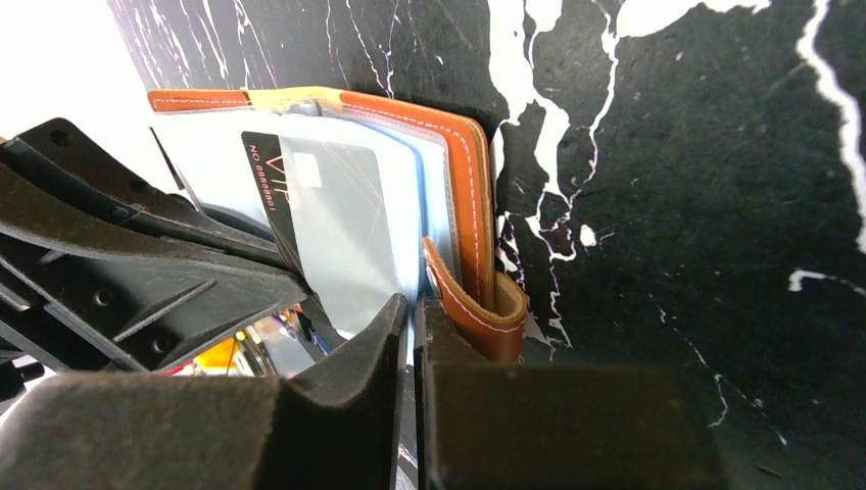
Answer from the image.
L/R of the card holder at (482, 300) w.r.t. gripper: Right.
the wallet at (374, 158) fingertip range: 52 mm.
